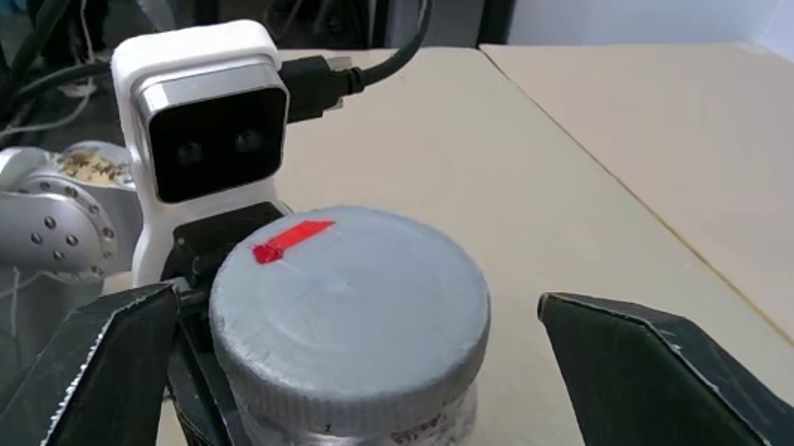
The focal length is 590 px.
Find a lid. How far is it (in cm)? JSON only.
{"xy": [348, 315], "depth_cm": 10.4}
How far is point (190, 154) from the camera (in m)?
0.164
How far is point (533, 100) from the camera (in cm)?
59.9
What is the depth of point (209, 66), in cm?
15.5
